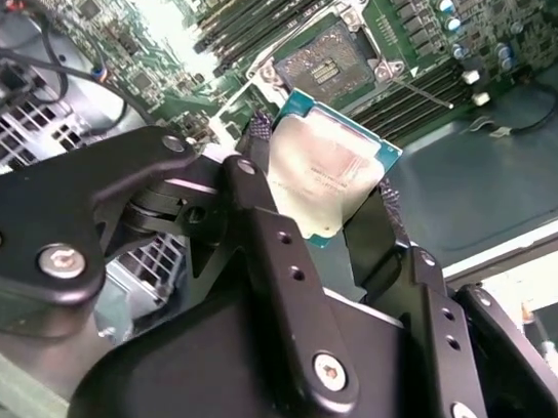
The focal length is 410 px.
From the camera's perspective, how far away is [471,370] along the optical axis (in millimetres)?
79

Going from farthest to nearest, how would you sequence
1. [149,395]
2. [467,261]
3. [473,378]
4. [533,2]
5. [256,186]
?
[533,2]
[467,261]
[256,186]
[473,378]
[149,395]

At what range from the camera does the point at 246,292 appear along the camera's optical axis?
3.08 inches

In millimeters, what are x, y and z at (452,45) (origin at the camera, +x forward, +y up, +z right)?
(289, 118, 126)

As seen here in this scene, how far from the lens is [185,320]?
0.068 meters

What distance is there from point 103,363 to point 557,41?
0.348 meters

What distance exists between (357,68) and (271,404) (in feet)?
0.916

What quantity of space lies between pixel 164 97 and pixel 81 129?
0.289ft

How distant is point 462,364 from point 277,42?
26.3 centimetres

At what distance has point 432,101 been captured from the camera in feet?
1.024

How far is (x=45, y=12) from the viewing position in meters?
0.284

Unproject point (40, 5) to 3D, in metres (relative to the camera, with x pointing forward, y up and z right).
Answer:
(0.282, 0.142, -0.167)

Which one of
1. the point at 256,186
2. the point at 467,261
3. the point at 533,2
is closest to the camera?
the point at 256,186

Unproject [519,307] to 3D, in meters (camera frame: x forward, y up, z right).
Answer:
(0.445, -0.110, 0.267)

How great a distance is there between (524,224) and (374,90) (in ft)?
0.490

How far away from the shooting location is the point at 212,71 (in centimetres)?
30.7

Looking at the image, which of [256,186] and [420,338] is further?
[256,186]

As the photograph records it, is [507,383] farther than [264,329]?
Yes

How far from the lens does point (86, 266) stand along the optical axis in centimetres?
6.3

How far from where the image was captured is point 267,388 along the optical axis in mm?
63

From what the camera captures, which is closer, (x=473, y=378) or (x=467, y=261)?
(x=473, y=378)

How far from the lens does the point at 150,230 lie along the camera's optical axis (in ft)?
0.336
